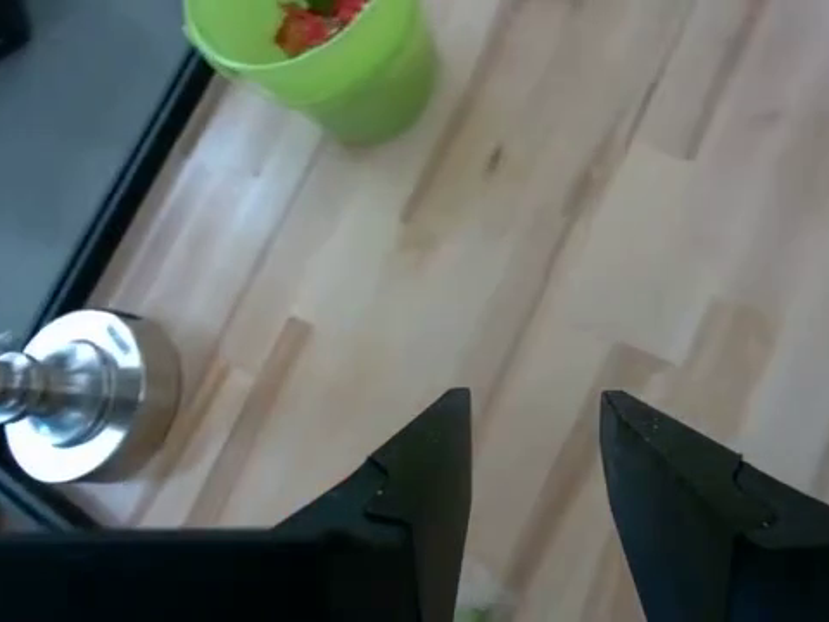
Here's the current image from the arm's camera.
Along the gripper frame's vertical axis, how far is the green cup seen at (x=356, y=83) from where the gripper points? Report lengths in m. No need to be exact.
up by 0.07
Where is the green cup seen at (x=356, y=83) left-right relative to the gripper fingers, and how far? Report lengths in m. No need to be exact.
left by 0.09
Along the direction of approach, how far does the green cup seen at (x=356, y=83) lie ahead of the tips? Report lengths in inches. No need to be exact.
11
